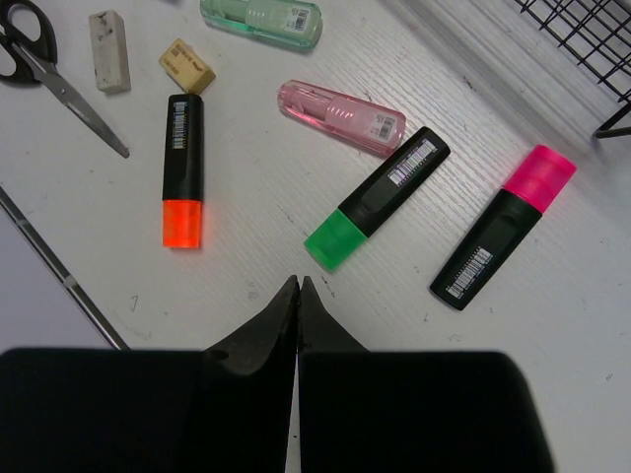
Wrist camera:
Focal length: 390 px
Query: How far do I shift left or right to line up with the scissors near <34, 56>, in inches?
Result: 8.3 in left
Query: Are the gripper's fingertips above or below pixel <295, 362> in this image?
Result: Above
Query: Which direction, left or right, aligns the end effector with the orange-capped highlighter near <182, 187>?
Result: Left
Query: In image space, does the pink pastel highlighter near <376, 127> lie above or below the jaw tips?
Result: Above
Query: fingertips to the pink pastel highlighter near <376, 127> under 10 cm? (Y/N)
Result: N
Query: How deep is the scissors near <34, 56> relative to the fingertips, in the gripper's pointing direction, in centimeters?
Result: 21.1 cm
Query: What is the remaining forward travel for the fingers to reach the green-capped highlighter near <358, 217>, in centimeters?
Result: 7.9 cm
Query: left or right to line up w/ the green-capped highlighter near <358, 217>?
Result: Right
